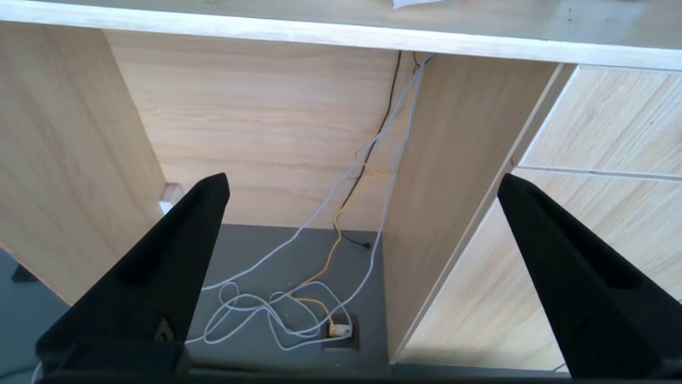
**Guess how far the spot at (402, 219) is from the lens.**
103.3 centimetres.

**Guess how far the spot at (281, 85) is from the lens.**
94.4 centimetres.

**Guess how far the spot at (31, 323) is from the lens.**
111.3 centimetres.

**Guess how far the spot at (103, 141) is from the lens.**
89.2 centimetres.

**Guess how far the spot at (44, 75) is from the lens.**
71.3 centimetres.

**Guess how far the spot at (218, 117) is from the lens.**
102.9 centimetres.

